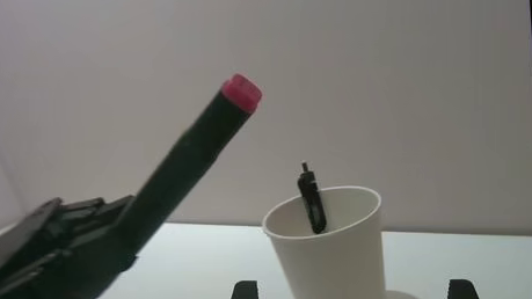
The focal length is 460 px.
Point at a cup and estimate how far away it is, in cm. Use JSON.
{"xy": [334, 267], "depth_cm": 30.5}
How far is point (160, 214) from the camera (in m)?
0.177
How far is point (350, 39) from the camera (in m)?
0.460
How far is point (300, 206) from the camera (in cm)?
36.7
